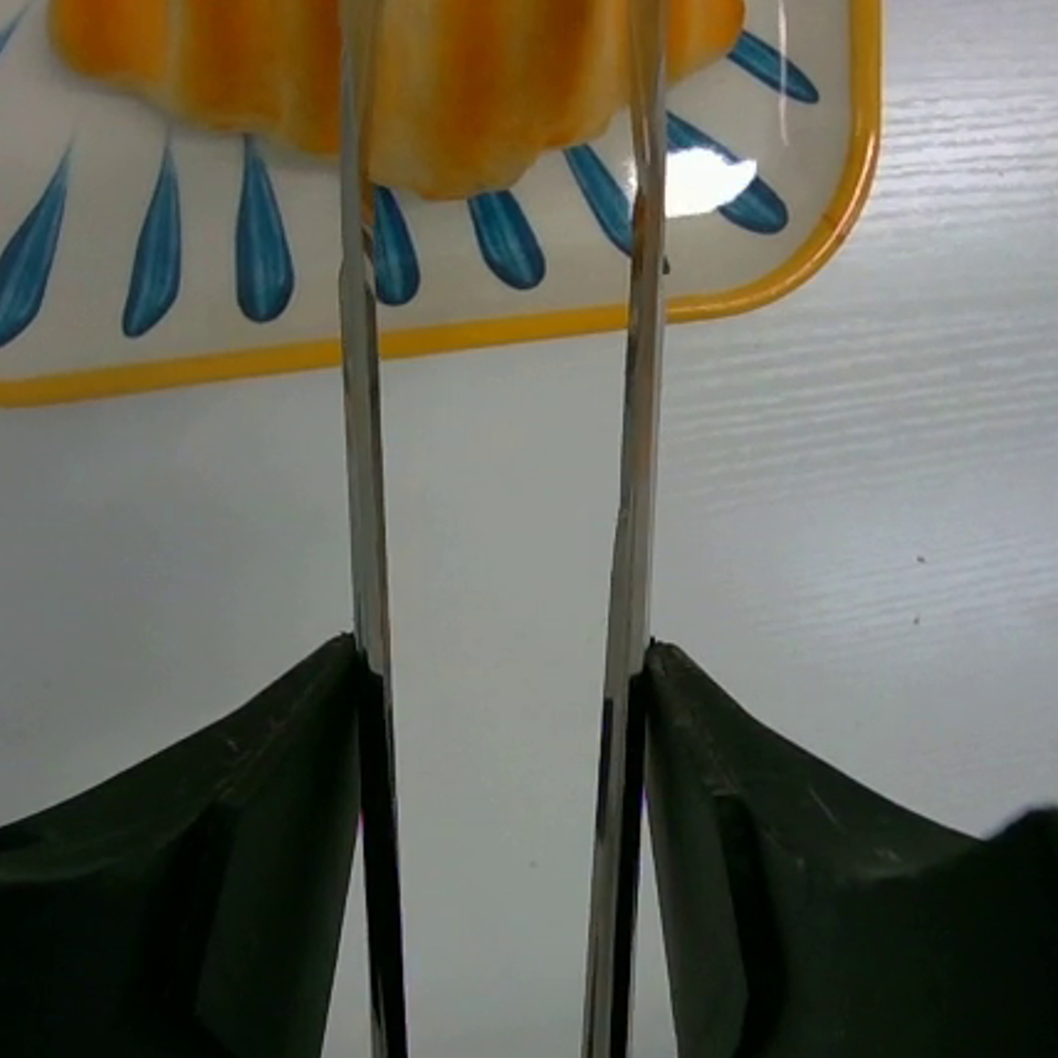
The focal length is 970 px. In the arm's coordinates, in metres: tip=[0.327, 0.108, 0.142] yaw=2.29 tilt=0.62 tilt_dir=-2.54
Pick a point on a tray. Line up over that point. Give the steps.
Tray: pixel (3, 226)
Going straight down, the gripper lands at: (485, 488)
Gap right in the image ≈ -0.119 m
Gap up in the image ≈ 0.072 m
Image right, in the arm's axes = (cos(yaw), sin(yaw)) = (cos(2.29), sin(2.29)) = (-0.659, 0.752)
Image up, in the arm's axes = (-sin(yaw), cos(yaw)) = (-0.752, -0.659)
Move = gap right × image right + gap up × image up = -0.119 × (-0.659, 0.752) + 0.072 × (-0.752, -0.659) = (0.024, -0.137) m
Target = tip + move = (0.327, 0.108) + (0.024, -0.137) = (0.351, -0.029) m
Distance to move = √(0.024² + (-0.137)²) = 0.139 m
Already lined up (within 0.02 m)? 0.139 ≥ 0.02, so no
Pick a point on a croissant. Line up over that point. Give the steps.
Croissant: pixel (503, 40)
Going straight down, the gripper lands at: (485, 488)
Gap right in the image ≈ 0.005 m
Gap up in the image ≈ 0.105 m
Image right, in the arm's axes = (cos(yaw), sin(yaw)) = (cos(2.29), sin(2.29)) = (-0.659, 0.752)
Image up, in the arm's axes = (-sin(yaw), cos(yaw)) = (-0.752, -0.659)
Move = gap right × image right + gap up × image up = 0.005 × (-0.659, 0.752) + 0.105 × (-0.752, -0.659) = (-0.082, -0.065) m
Target = tip + move = (0.327, 0.108) + (-0.082, -0.065) = (0.245, 0.043) m
Distance to move = √((-0.082)² + (-0.065)²) = 0.105 m
Already lined up (within 0.02 m)? 0.105 ≥ 0.02, so no
